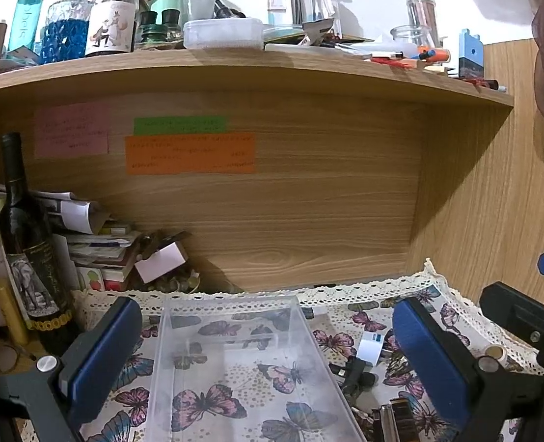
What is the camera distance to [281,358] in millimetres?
356

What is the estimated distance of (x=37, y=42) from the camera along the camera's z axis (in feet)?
0.849

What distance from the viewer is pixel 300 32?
0.257 m

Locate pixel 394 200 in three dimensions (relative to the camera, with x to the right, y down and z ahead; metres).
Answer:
(0.234, -0.039, 0.541)

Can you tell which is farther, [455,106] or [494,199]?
[455,106]

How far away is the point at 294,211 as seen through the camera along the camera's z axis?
1.686 feet

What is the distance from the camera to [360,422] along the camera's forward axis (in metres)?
0.257

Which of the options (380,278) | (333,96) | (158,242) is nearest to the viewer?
(158,242)

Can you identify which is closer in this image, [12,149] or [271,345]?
[12,149]

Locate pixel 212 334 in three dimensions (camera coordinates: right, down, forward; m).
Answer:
(-0.081, 0.156, 0.390)

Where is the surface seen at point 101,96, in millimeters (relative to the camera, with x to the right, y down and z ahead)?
(-264, -191, 385)

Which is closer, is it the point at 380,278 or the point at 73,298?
the point at 73,298

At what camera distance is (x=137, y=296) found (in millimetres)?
387

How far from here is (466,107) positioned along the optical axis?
1.258 feet

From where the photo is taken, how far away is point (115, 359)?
7.9 centimetres

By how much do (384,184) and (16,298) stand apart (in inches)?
25.01

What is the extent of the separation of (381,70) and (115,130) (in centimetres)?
38.8

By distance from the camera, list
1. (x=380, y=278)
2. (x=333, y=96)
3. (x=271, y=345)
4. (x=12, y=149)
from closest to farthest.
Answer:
(x=12, y=149) < (x=271, y=345) < (x=333, y=96) < (x=380, y=278)

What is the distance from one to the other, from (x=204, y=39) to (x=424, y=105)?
1.493 feet

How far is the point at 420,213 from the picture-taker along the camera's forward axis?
537mm

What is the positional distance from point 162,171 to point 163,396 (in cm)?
32.7

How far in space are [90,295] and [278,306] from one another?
26.6 centimetres

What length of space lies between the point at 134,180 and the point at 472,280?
562 millimetres
